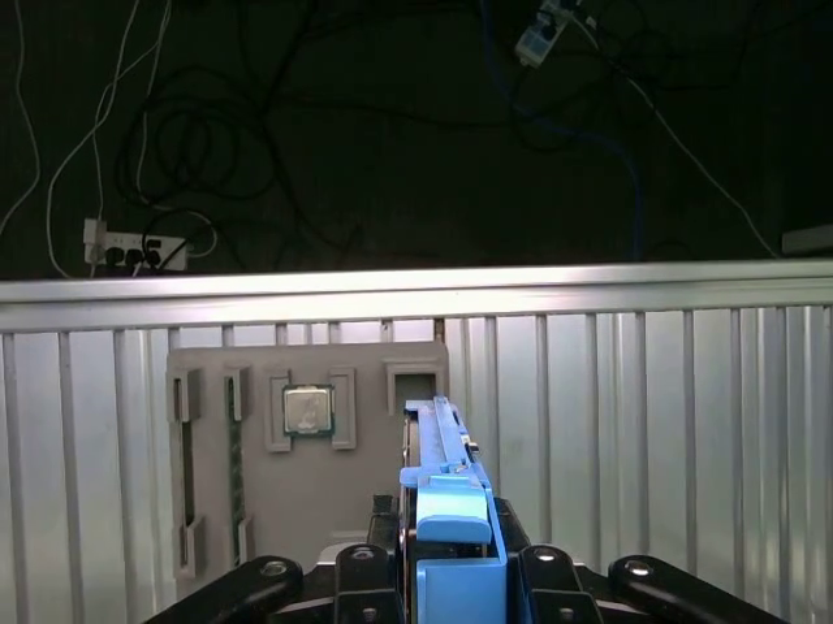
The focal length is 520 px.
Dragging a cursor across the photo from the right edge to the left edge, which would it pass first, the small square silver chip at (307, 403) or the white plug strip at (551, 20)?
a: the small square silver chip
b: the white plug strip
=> b
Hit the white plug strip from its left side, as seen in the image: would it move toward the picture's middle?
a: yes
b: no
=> b
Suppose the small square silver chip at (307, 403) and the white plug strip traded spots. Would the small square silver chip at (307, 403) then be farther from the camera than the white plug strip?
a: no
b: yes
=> b
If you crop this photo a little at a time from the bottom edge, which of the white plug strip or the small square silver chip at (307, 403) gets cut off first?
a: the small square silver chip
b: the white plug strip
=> a
